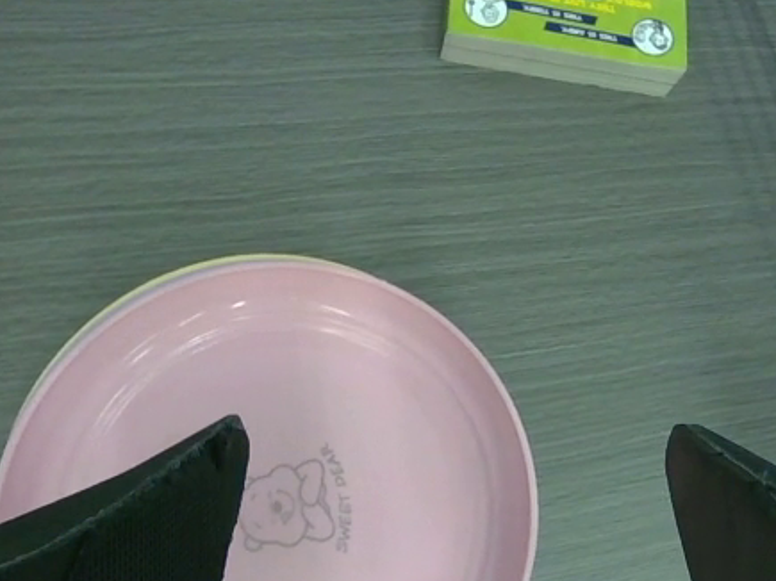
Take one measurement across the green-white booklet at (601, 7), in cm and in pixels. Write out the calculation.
Physical size ~ 13.1 cm
Endpoints: (450, 7), (685, 7)
Size in pixels = 685 - 450 = 235 px
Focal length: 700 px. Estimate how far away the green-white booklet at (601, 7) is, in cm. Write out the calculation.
Depth = focal length * physical size / size in pixels = 700 * 13.1 / 235 = 39.0 cm
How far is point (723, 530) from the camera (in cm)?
12.0
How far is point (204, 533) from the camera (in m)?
0.124
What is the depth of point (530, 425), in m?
0.342
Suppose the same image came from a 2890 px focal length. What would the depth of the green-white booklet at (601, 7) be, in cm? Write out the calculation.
Depth = focal length * physical size / size in pixels = 2890 * 13.1 / 235 = 161.1 cm
